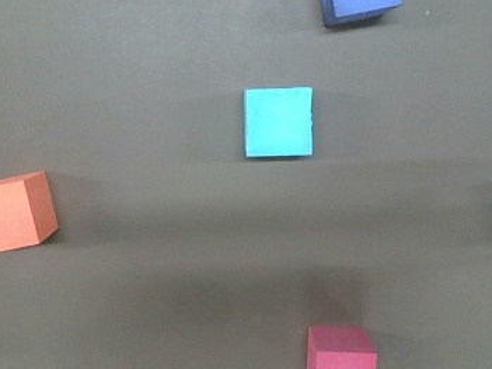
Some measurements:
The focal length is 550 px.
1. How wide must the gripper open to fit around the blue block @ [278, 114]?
59 mm
